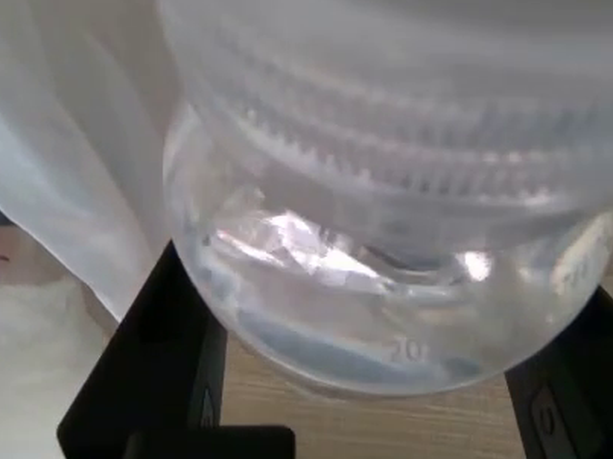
Q: What's the distance to the point at (128, 128) from the camera position?
[A] 23.0 centimetres [B] 14.0 centimetres [C] 8.6 centimetres [D] 5.2 centimetres
A: A
Q: Estimate how far the point at (455, 420) lies from the point at (128, 128) in the physical scene.
[A] 21.6 centimetres [B] 39.3 centimetres
A: A
Q: What's the depth to the point at (98, 275)?
[A] 19.5 centimetres [B] 10.2 centimetres
A: A
Q: Kindly provide the distance between the point at (111, 128) and the point at (69, 43).
[A] 4.1 centimetres [B] 2.8 centimetres [C] 9.2 centimetres [D] 6.2 centimetres
A: A
Q: What's the camera's distance to the point at (111, 128)?
[A] 47.0 centimetres [B] 22.1 centimetres
A: B
Q: How do the point at (69, 43) and the point at (455, 420) compare, which is closer to the camera?
[A] the point at (455, 420) [B] the point at (69, 43)
A: B
